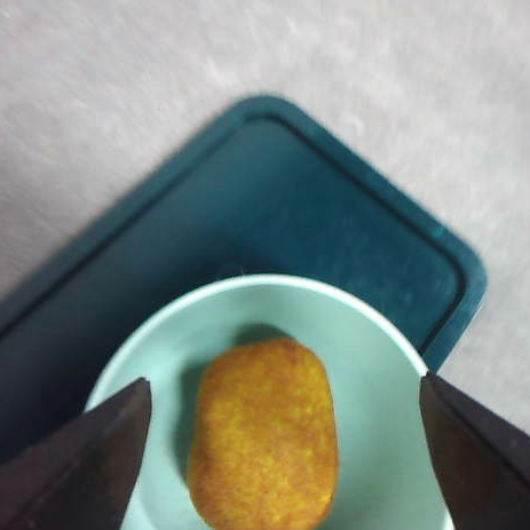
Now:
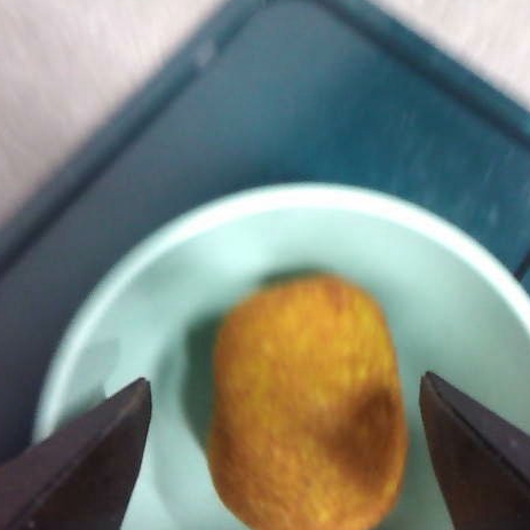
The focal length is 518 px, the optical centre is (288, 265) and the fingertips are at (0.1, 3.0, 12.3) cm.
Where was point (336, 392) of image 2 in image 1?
[289, 423]
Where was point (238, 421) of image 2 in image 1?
[217, 444]
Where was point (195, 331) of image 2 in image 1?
[181, 376]
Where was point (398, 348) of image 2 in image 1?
[334, 393]
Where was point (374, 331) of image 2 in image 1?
[318, 380]
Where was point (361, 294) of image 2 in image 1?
[309, 352]
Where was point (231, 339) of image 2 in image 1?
[213, 381]
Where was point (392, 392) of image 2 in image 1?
[329, 425]
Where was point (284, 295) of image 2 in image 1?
[254, 350]
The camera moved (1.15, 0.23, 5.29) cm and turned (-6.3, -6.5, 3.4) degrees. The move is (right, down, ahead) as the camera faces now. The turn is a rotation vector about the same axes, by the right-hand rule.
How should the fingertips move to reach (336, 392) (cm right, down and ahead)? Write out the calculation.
Same point in image 1: (289, 423)
Lens distortion: small
Without the rotation = (289, 423) rotated by (6.3, 6.5, -3.4) degrees = (355, 361)
Shift in y = 361 - 392 = -31 px
Pixels from centre = 361 - 265 = 96 px
Depth = (focal length * move down - pixels from centre * move ahead) / shift = (518 * 0.23 - 96 * 5.29) / (-31) = (119.14 - 507.84) / (-31) = -388.7 / (-31) = 12.5 cm
Right of the camera = (x - centre x) * depth / focal length = (336 - 288) * 12.5 / 518 = 1.2 cm
Down from the camera = (y - centre y) * depth / focal length = (392 - 265) * 12.5 / 518 = 3.1 cm
Offset = (right, down, depth) - fingertips = (1.2, 3.1, 12.5) - (0.1, 3.0, 12.3) = (1.1, 0.1, 0.2) cm
Would closing now pinch that exact spot? yes
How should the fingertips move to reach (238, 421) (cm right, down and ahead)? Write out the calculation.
Same point in image 1: (217, 444)
Lens distortion: small
Without the rotation = (217, 444) rotated by (6.3, 6.5, -3.4) degrees = (286, 383)
Shift in x = 286 - 238 = 48 px
Pixels from centre = 286 - 288 = -2 px
Depth = (focal length * move right - pixels from centre * move ahead) / shift = (518 * 1.15 - (-2) * 5.29) / 48 = (595.7 - (-10.58)) / 48 = 606.28 / 48 = 12.6 cm
Right of the camera = (x - centre x) * depth / focal length = (238 - 288) * 12.6 / 518 = -1.2 cm
Down from the camera = (y - centre y) * depth / focal length = (421 - 265) * 12.6 / 518 = 3.8 cm
Offset = (right, down, depth) - fingertips = (-1.2, 3.8, 12.6) - (0.1, 3.0, 12.3) = (-1.3, 0.8, 0.3) cm
Would closing now pinch that exact spot? yes
